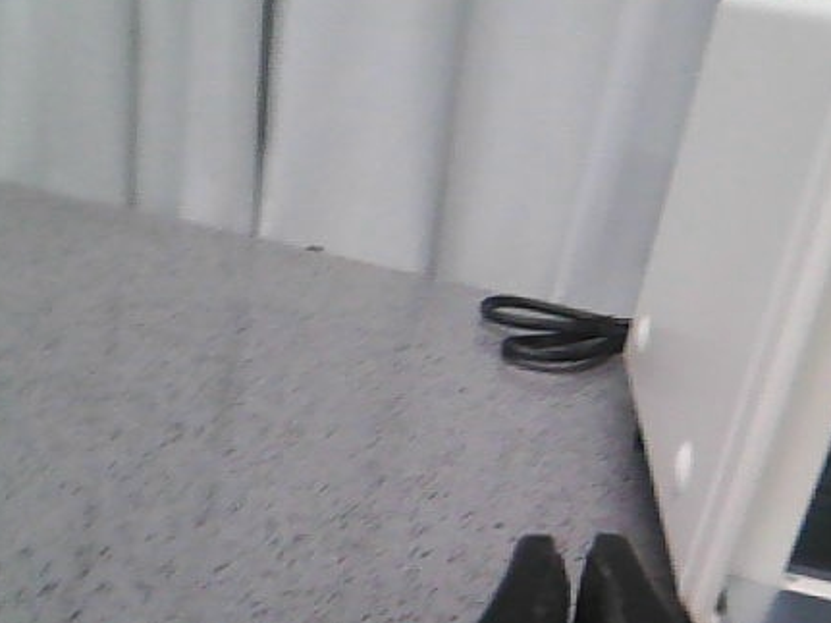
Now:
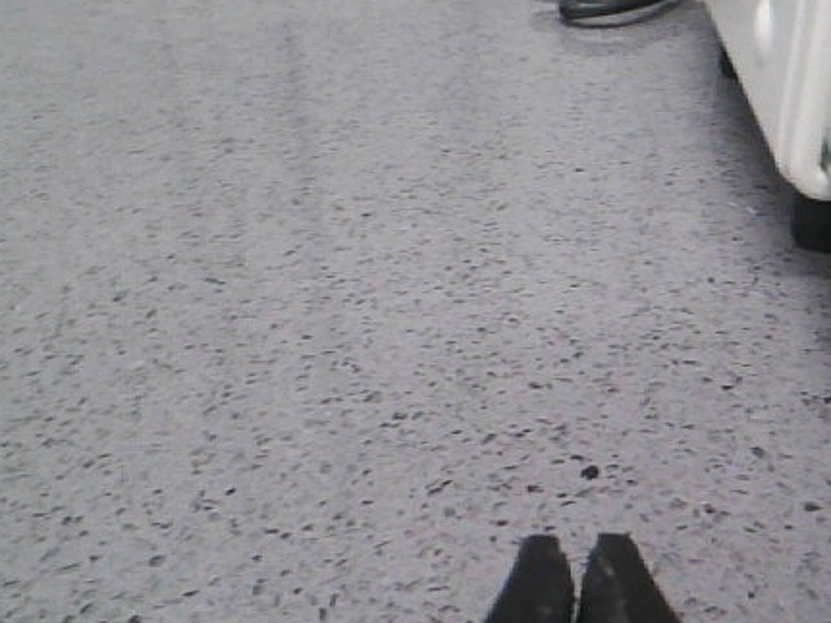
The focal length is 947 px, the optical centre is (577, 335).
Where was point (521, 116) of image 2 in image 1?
[452, 455]
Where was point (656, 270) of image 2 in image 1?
out of view
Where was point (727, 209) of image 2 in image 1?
hidden
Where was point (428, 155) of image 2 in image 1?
[361, 482]
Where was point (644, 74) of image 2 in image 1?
[569, 431]
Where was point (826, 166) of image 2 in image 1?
[720, 611]
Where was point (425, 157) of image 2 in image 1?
[357, 484]
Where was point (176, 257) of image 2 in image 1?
[99, 559]
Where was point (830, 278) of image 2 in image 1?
out of view
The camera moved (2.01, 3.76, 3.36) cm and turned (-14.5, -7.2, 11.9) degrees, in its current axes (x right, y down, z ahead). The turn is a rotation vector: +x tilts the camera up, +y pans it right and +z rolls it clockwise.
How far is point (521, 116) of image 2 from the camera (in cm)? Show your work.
Same point in image 1: (452, 455)
Lens distortion: small
Corrected for the turn = (452, 455) rotated by (14.5, 7.2, -11.9) degrees = (574, 226)
Disparity in y = 226 - 116 = 110 px
Pixels from centre = 226 - 335 = -109 px
Depth = (focal length * move down - pixels from centre * move ahead) / disparity = (947 * 3.76 - (-109) * 3.36) / 110 = (3560.72 - (-366.24)) / 110 = 3926.96 / 110 = 35.7 cm
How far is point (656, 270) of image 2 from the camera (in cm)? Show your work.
Same point in image 1: out of view, so can't triangulate
Depth by eye: about 26.4 cm
